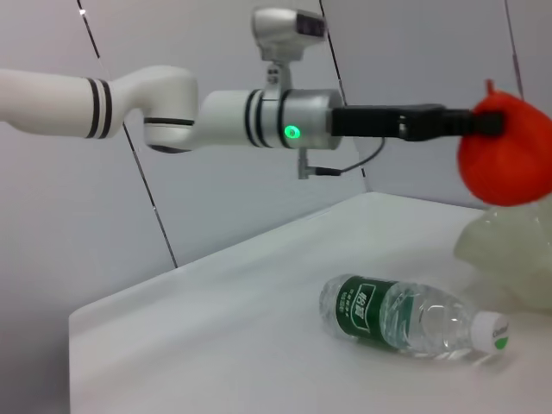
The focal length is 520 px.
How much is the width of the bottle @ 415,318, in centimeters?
About 5.9 centimeters across.
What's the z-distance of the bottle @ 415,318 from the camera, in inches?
The camera is 17.6 inches from the bottle @ 415,318.
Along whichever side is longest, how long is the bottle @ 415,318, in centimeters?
18.5 centimeters or so.
